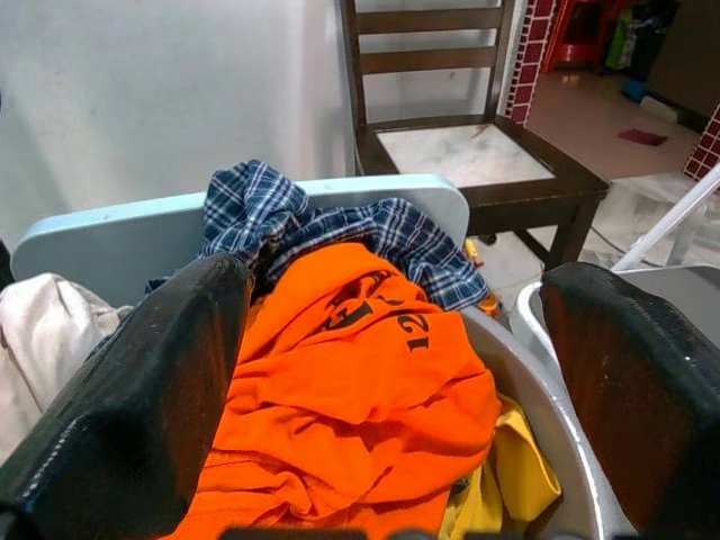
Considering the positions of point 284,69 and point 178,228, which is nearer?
point 178,228

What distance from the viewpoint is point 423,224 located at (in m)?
0.368

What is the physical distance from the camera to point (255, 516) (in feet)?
0.589

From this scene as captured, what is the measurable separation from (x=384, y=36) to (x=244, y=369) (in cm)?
94.6

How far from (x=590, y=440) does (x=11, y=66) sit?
115.9 centimetres

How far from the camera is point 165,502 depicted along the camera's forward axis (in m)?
0.067

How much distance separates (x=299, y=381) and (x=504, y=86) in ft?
3.357

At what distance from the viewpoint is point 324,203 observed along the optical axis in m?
0.381

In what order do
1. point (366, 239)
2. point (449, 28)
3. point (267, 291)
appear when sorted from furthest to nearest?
1. point (449, 28)
2. point (366, 239)
3. point (267, 291)

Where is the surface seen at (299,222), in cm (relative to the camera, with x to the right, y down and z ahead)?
(-4.5, -2.9, 32.6)

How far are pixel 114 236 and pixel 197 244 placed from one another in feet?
0.207

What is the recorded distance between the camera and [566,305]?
0.302 ft

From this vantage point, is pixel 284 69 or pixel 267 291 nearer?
pixel 267 291

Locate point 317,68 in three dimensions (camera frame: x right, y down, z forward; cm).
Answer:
(-10.0, -43.9, 101.8)

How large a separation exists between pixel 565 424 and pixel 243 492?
0.672ft

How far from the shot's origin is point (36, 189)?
3.382 ft

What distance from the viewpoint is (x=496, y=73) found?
1.015m

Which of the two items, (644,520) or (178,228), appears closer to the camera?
(644,520)

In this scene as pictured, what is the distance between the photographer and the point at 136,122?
99.0 cm

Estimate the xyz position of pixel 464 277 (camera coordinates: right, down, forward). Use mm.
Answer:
(85, 12, 377)

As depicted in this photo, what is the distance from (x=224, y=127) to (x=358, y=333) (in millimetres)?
926

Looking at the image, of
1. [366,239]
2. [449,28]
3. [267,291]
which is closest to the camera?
[267,291]

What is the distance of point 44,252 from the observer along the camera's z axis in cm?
35.2
